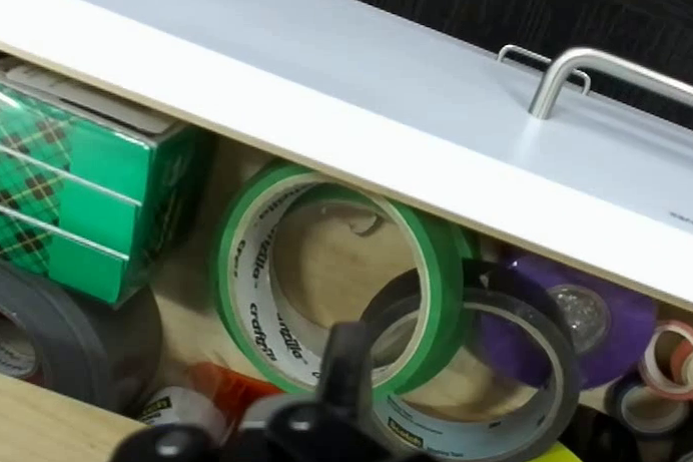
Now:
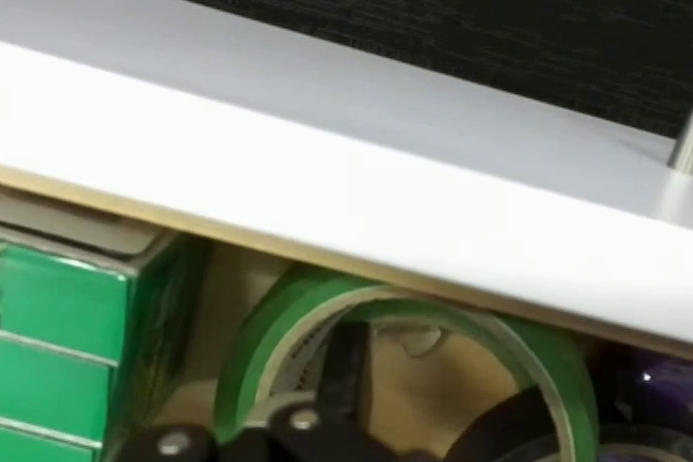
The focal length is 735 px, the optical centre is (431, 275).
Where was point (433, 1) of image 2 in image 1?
out of view
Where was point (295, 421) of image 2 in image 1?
on the gripper
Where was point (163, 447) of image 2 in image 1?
on the gripper
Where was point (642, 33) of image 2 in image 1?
out of view
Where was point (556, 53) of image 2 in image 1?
out of view
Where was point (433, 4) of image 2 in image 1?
out of view
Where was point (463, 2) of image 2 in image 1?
out of view
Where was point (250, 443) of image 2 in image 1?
on the gripper
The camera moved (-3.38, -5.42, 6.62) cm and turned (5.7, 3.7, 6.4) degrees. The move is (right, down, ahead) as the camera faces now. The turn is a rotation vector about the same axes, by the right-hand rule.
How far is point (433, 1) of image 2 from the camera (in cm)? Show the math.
In image 1: out of view, so can't triangulate
Estimated depth ~ 90.1 cm
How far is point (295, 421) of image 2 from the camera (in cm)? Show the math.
In image 1: it moves with the camera, so can't triangulate
Estimated depth ~ 11.3 cm
